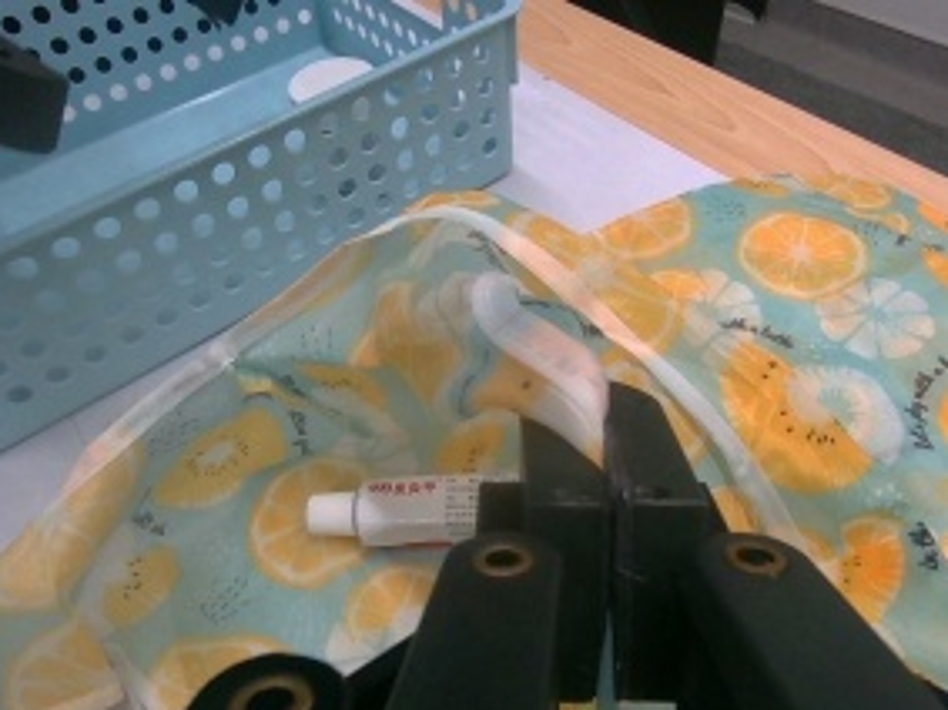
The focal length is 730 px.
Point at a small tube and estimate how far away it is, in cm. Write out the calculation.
Location: (396, 504)
Opposite edges: (395, 477), (395, 547)
Apparent size = 547 - 477 = 70 px
True size ≈ 2.3 cm
Depth = focal length × true size / apparent size = 730 × 2.3 / 70 = 24.0 cm
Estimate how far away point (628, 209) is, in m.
0.34
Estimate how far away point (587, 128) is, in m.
0.38
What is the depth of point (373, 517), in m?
0.23
